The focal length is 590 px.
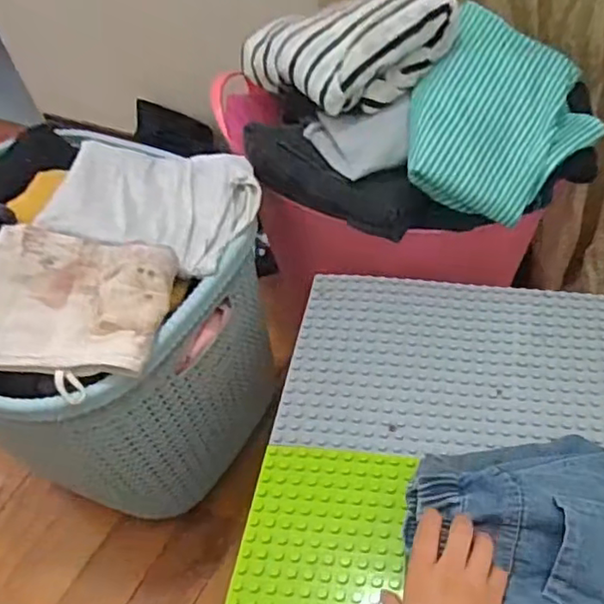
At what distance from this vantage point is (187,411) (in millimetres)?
760

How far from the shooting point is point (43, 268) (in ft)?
2.229

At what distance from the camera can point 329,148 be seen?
0.759 m

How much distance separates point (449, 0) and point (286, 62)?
19.4 centimetres

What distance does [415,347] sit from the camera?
0.680 m

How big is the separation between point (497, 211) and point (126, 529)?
0.677 metres

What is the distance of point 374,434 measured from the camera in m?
0.605

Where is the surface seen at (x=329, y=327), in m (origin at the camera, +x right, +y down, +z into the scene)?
(0.037, 0.036, 0.715)

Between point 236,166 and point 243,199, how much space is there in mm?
44

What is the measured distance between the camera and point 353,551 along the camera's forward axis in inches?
20.44

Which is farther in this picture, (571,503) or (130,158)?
(130,158)

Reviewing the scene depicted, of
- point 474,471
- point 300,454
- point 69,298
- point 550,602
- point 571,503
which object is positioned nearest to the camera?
point 550,602

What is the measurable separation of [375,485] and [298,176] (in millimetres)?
386

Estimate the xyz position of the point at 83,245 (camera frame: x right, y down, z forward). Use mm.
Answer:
(-218, -45, 698)

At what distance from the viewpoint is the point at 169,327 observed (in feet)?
2.186

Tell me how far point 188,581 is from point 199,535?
0.217 ft

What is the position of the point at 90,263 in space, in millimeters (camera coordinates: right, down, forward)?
(-210, -27, 689)

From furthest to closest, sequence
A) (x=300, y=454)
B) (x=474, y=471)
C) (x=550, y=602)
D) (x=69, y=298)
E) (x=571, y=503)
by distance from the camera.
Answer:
(x=69, y=298) > (x=300, y=454) > (x=474, y=471) > (x=571, y=503) > (x=550, y=602)

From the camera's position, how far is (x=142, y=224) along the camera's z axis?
0.743 m

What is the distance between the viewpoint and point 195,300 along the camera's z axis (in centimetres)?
69.7

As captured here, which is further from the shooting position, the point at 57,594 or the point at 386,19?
the point at 57,594

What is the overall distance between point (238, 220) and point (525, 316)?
0.357 meters

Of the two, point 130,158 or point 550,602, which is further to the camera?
point 130,158
